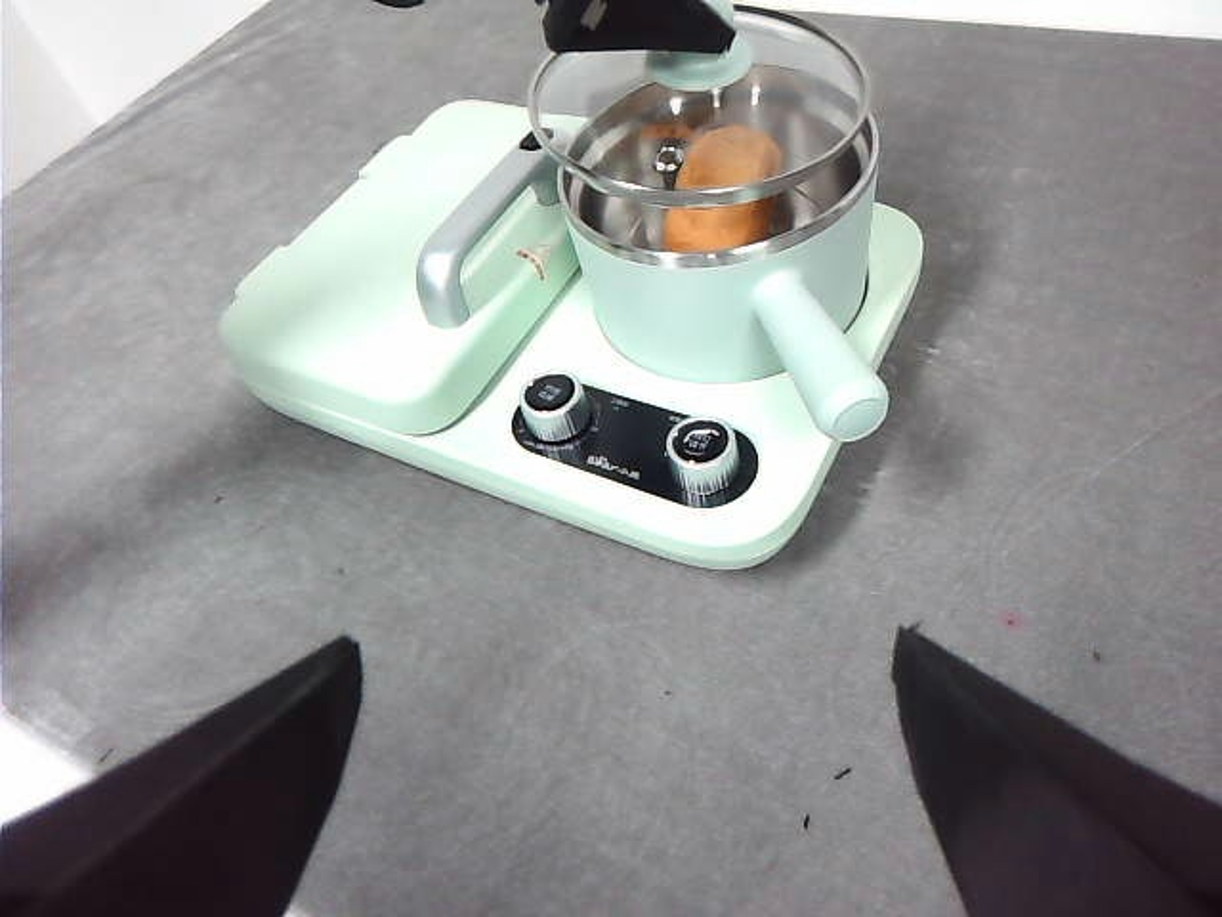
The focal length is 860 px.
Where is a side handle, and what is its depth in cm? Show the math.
Location: (846, 396)
Opposite edges: (789, 372), (846, 340)
Span in the image = sqrt((846 - 789)^2 + (372 - 340)^2) = 65 px
True span ≈ 2.7 cm
Depth = focal length * true span / span in the image = 860 * 2.7 / 65 = 35.7 cm
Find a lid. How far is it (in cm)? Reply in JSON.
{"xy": [638, 151], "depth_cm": 41.8}
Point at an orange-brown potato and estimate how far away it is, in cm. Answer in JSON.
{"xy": [736, 153], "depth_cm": 41.2}
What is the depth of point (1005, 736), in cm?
9.0
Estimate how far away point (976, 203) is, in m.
0.58
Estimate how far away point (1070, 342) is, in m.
0.49
